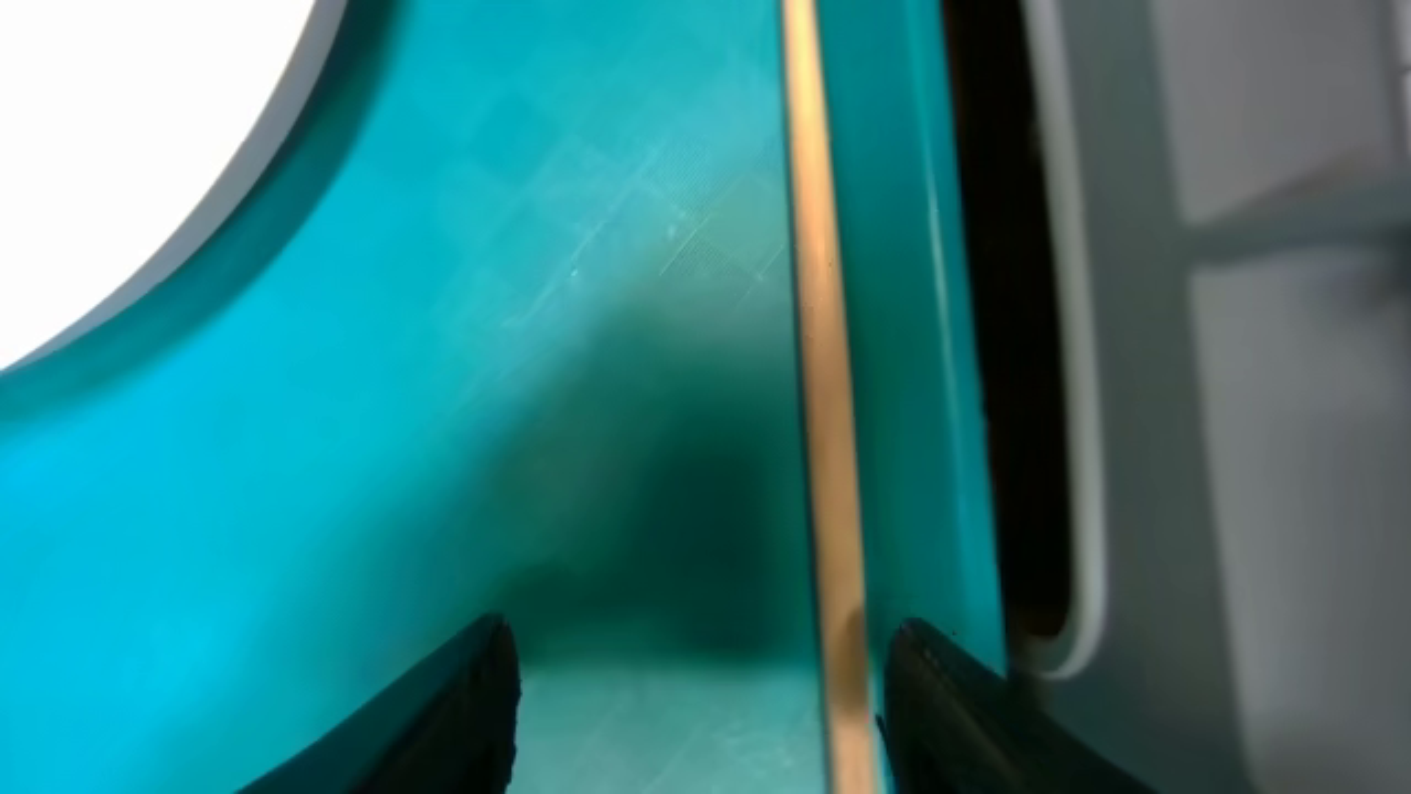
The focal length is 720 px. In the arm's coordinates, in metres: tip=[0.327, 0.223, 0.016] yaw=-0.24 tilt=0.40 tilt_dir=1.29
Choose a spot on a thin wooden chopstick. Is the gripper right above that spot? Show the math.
Thin wooden chopstick: pixel (810, 162)
Where the gripper would land: (696, 607)
Gap right in the image ≈ 0.017 m
Gap up in the image ≈ 0.071 m
Image right, in the arm's axes = (cos(yaw), sin(yaw)) = (cos(-0.24), sin(-0.24)) = (0.971, -0.238)
Image up, in the arm's axes = (-sin(yaw), cos(yaw)) = (0.238, 0.971)
Move = gap right · image right + gap up · image up = 0.017 · (0.971, -0.238) + 0.071 · (0.238, 0.971) = (0.033, 0.065) m
Target = tip + move = (0.327, 0.223) + (0.033, 0.065) = (0.360, 0.288) m
Distance to move = √(0.033² + 0.065²) = 0.073 m
Lined up (within 0.02 m)? 0.073 ≥ 0.02, so no
